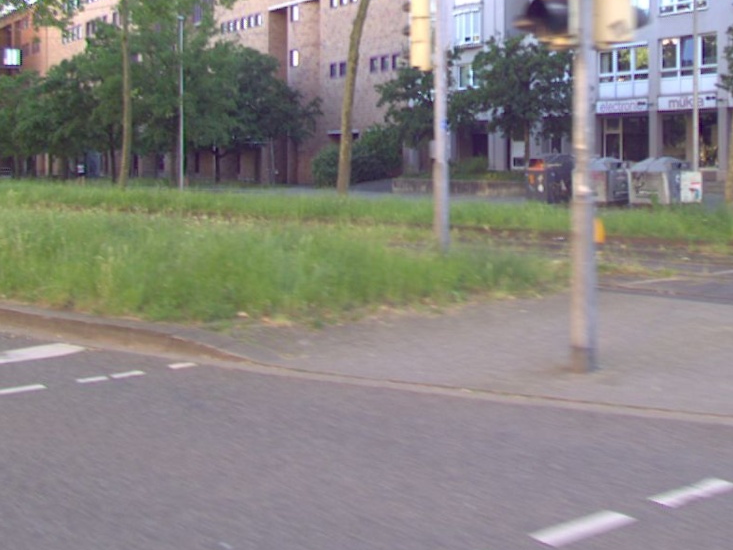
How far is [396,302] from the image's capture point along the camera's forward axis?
9321mm

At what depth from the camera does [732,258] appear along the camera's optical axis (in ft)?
45.2

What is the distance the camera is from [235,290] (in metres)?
8.91

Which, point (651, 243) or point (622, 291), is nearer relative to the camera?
point (622, 291)

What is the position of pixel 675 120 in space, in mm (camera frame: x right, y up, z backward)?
(13897, 6657, -43328)

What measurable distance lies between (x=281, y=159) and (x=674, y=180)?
4580cm

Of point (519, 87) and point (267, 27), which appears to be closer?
point (519, 87)

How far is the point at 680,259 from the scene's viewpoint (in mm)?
13911

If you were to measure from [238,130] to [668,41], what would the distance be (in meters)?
23.3

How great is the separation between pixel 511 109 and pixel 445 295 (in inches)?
1250

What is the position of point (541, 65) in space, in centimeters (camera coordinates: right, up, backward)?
(695, 805, -3854)

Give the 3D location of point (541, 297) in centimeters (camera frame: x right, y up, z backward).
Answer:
(175, -22, -992)

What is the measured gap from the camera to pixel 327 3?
208ft

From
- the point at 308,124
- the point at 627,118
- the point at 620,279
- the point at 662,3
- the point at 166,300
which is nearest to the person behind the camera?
the point at 166,300

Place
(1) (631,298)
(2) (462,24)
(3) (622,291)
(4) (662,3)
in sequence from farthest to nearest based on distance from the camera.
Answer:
(2) (462,24) > (4) (662,3) > (3) (622,291) > (1) (631,298)

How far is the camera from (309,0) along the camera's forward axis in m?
65.3

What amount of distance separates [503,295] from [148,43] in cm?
4536

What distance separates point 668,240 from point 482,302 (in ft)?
24.6

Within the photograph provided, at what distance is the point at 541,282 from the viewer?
1045 cm

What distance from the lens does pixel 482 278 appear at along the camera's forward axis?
10.1 metres

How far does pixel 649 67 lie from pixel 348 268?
1377 inches

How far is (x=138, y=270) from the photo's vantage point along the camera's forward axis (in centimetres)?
992

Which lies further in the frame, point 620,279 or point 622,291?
point 620,279
